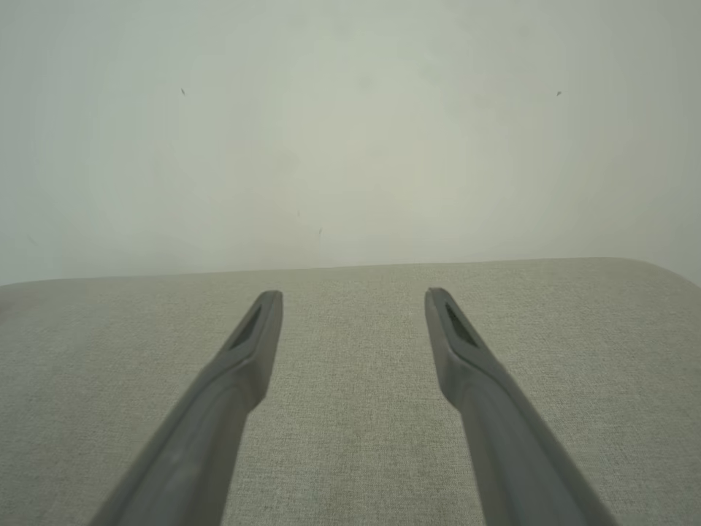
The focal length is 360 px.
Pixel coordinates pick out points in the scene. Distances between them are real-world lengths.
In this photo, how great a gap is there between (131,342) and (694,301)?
1.862 feet

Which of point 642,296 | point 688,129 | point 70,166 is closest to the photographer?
point 642,296

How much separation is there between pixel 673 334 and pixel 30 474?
511 mm

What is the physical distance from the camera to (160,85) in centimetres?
57.9

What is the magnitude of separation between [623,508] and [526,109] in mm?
513

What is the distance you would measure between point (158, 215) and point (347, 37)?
0.432 metres

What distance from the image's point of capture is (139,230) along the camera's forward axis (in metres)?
0.675

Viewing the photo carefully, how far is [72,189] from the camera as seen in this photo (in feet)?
2.174

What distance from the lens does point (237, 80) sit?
1.846 ft

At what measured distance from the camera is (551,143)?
0.532 m

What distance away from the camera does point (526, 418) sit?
0.063 m

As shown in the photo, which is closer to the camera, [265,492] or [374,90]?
[265,492]

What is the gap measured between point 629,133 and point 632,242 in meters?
0.174

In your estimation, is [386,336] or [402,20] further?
[402,20]

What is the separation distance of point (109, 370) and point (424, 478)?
281 millimetres

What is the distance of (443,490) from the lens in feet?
0.629

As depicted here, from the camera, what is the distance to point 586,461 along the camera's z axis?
196 millimetres

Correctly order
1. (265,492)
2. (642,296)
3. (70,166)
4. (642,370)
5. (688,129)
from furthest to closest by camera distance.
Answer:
(70,166), (688,129), (642,296), (642,370), (265,492)

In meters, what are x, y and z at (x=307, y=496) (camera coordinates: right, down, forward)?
(-0.025, 0.135, 0.197)

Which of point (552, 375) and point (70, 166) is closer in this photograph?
point (552, 375)

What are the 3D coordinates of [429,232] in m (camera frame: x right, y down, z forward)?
(0.136, -0.051, 0.606)

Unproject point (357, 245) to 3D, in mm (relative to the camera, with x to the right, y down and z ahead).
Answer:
(14, -31, 631)

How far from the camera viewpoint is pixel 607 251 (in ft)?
1.881
